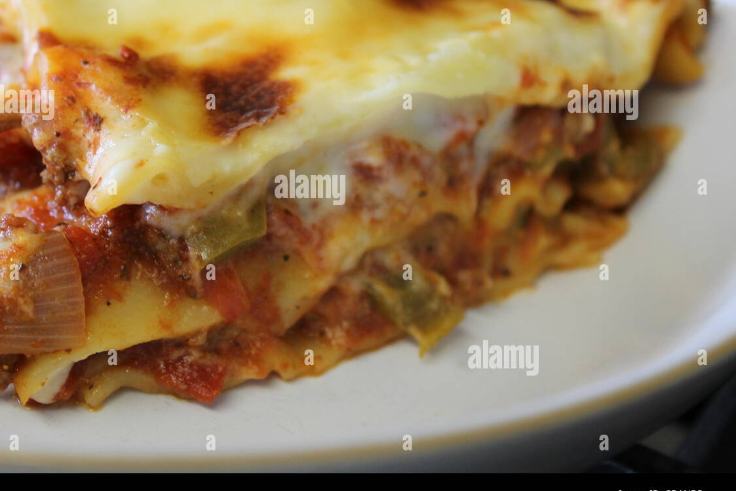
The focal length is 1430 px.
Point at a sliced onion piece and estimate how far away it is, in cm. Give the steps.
Pixel: (31, 291)
Edge pixels: (19, 223), (40, 353)
Size in the image = sqrt((40 - 19)**2 + (353 - 223)**2) = 132 px
True size ~ 2.1 cm
Depth = focal length * true size / size in the image = 1430 * 2.1 / 132 = 22.8 cm
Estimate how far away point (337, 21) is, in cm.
25.8
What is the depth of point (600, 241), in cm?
28.6
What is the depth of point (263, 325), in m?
0.25
